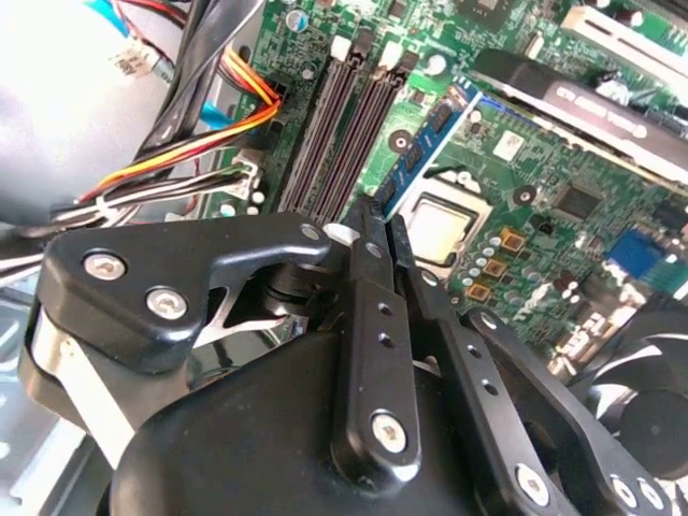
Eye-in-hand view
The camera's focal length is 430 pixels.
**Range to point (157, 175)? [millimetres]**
172

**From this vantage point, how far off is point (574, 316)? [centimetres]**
27.0

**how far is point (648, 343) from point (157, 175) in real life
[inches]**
9.4

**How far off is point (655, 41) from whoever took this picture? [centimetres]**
18.6

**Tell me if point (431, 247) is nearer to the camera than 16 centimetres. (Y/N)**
N

